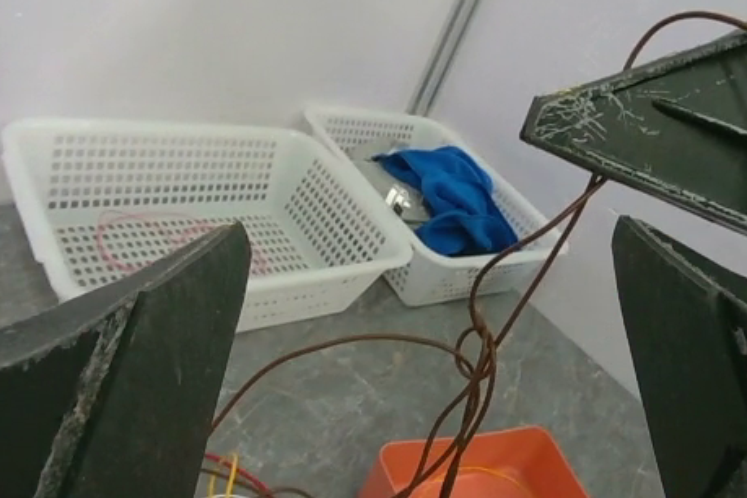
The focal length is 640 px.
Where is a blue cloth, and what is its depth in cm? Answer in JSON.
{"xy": [466, 225], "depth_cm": 78.6}
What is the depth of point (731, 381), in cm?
8.9
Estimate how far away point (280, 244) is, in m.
0.762
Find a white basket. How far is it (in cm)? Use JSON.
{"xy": [111, 196], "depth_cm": 67.7}
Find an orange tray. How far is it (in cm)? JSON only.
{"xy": [516, 497], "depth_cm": 58.6}
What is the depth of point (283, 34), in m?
0.803
